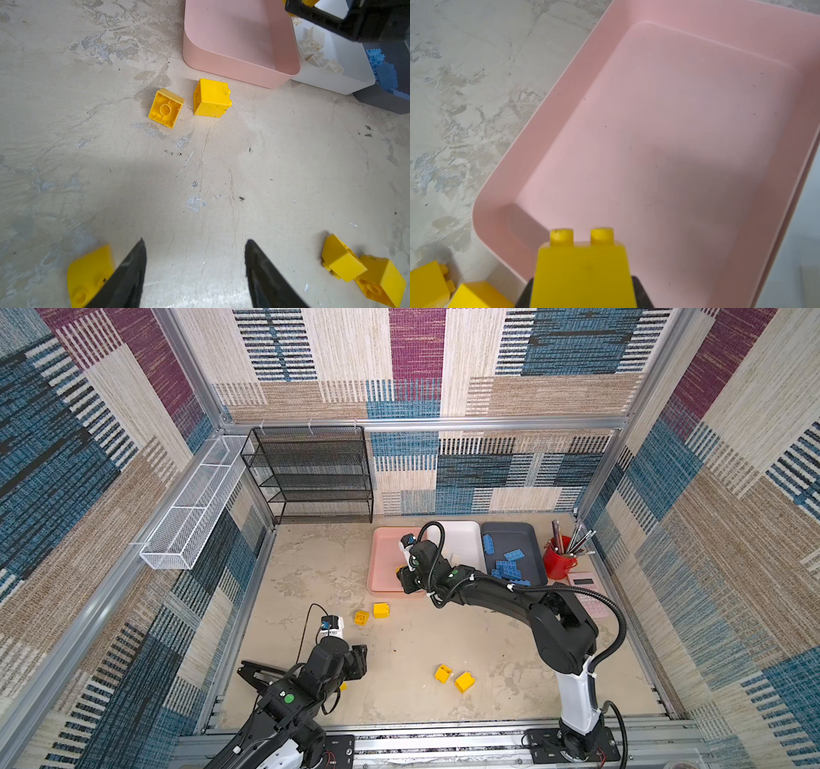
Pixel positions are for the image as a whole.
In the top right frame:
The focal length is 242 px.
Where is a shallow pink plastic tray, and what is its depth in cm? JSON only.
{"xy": [670, 134], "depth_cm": 21.5}
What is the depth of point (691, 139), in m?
0.21
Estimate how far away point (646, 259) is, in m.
0.18
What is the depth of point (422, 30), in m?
0.34
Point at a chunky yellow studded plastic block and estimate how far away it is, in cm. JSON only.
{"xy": [582, 283], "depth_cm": 7.9}
